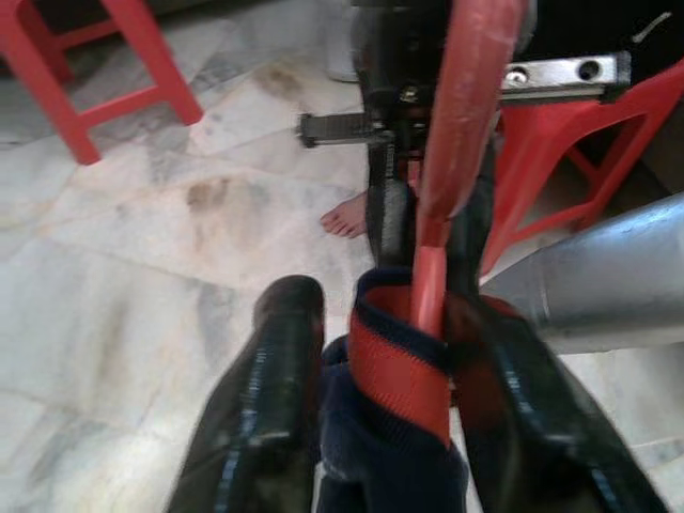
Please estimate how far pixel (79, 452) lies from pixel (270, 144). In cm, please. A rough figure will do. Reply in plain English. roughly 74 cm
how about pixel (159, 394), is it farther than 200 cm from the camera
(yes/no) No
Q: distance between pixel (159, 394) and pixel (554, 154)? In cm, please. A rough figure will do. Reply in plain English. ~77 cm
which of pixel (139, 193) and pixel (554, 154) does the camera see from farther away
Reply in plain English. It would be pixel (139, 193).
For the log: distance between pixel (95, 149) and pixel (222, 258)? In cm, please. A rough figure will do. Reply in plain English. About 41 cm.
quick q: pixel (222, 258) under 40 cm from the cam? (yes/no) No
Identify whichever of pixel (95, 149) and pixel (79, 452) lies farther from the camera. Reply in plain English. The farther one is pixel (95, 149).
